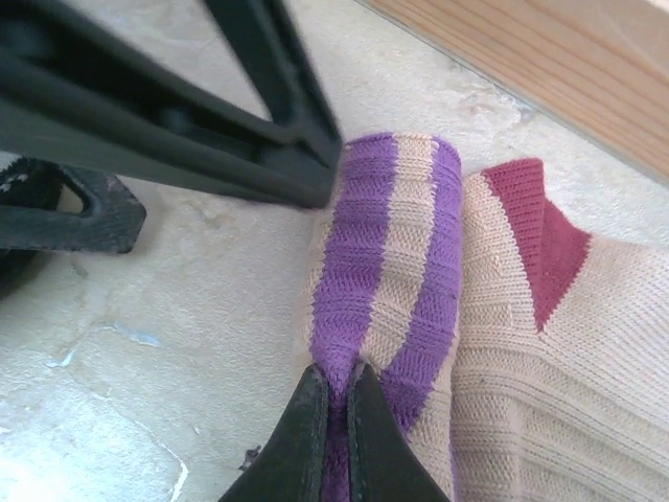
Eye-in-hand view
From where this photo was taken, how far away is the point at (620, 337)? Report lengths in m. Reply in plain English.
I'd say 0.111 meters.
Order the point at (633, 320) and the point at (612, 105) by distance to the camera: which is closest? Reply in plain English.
The point at (633, 320) is nearer.
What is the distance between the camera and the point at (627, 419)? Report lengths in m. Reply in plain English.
It's 0.106 meters away.
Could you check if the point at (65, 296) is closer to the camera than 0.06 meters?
no
